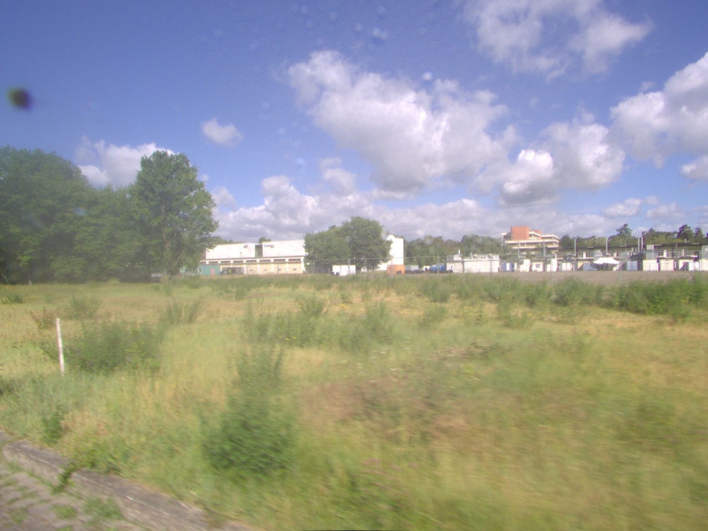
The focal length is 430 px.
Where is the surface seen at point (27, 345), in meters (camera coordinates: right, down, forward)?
(-6.04, 1.42, 7.96)

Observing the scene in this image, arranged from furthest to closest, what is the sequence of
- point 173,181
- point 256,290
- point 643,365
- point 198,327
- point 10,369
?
point 173,181 > point 256,290 > point 198,327 > point 643,365 > point 10,369

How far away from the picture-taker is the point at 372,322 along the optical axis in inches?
322

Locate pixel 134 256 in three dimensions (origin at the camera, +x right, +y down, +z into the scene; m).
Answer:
(-19.46, -0.76, 38.38)

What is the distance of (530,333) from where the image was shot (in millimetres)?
9068

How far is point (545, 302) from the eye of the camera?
42.5ft

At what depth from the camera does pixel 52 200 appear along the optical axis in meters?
41.8

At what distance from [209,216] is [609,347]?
3558 centimetres

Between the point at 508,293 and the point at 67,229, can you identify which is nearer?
the point at 508,293

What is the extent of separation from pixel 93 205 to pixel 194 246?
14601mm

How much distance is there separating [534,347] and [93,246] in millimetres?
43293

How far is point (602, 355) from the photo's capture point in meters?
6.78

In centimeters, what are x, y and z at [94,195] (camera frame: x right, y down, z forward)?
(-2582, -668, 4300)

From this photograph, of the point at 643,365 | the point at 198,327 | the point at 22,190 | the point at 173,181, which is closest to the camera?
the point at 643,365

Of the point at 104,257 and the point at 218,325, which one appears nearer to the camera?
the point at 218,325

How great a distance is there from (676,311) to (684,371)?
5.79 meters

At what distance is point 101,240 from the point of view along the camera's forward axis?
42480 mm

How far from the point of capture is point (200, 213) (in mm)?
37302

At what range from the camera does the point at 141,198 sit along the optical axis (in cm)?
3564

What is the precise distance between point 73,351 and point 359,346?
13.3 feet

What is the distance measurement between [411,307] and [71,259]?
46.3 meters

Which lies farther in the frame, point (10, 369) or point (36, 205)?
point (36, 205)

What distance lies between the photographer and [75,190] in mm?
43637
